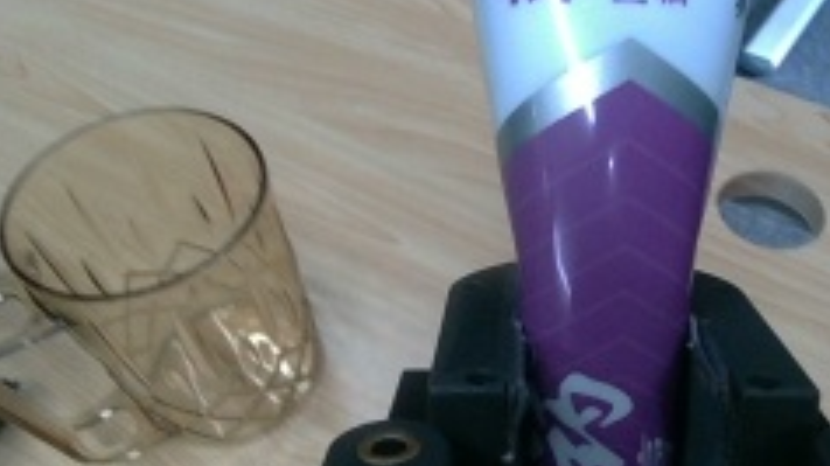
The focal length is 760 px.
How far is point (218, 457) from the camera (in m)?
0.281
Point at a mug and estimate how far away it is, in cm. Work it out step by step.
Position in the image: (145, 250)
Edges: (88, 126), (143, 447)
Size in pixels = √((143 - 88)² + (447 - 126)²) = 326 px
Actual size ≈ 11.8 cm
Distance = focal length × actual size / size in pixels = 760 × 11.8 / 326 = 27.5 cm
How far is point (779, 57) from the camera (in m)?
1.338
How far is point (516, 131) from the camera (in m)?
0.085
